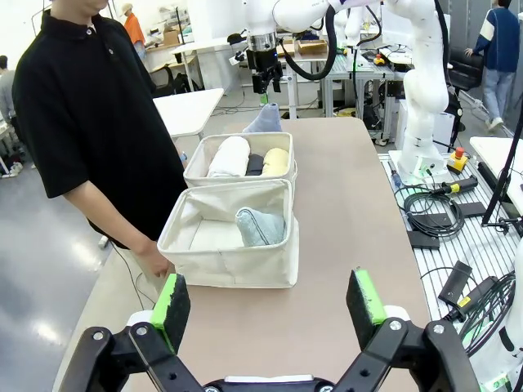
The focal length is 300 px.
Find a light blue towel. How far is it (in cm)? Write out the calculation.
Position in the image: (262, 229)
Endpoints: (260, 211), (260, 245)
Size in pixels = 245 - 211 = 34 px
Real size ≈ 6.4 cm
Depth = focal length · real size / size in pixels = 300 · 6.4 / 34 = 56.5 cm
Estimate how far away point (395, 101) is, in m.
2.292
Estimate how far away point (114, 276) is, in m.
1.785
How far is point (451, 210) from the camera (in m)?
0.902
